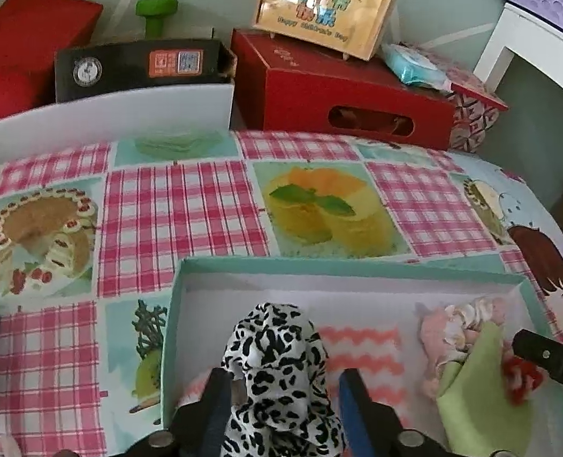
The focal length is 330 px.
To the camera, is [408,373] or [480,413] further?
[408,373]

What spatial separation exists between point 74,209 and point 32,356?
0.119 meters

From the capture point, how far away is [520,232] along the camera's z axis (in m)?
0.330

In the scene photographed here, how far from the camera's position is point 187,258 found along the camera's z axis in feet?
0.585

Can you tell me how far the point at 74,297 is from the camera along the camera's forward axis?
0.179 meters

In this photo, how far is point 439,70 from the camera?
1.540 ft

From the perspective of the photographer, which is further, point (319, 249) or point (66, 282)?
point (319, 249)

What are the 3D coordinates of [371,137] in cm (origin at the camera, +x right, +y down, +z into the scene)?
(13.0, -13.8, 45.9)

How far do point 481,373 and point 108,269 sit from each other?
0.815 feet

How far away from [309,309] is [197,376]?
0.269 ft

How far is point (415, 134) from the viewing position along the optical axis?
0.484m

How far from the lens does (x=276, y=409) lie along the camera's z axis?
11.9cm

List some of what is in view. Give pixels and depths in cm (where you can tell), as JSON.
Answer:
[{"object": "teal-rimmed box", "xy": [177, 333]}, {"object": "cake-print checked tablecloth", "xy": [177, 205], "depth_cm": 24.6}, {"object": "leopard-print cloth", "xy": [279, 397], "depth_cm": 11.9}, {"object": "pink zigzag towel", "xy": [364, 355], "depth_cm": 17.1}]

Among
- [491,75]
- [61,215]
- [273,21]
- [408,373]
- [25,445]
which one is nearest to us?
[25,445]

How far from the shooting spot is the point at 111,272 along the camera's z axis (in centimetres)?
19.7

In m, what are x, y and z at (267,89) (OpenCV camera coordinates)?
(-0.016, -0.174, 0.383)

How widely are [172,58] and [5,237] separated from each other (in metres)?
0.238

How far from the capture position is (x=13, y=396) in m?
0.127
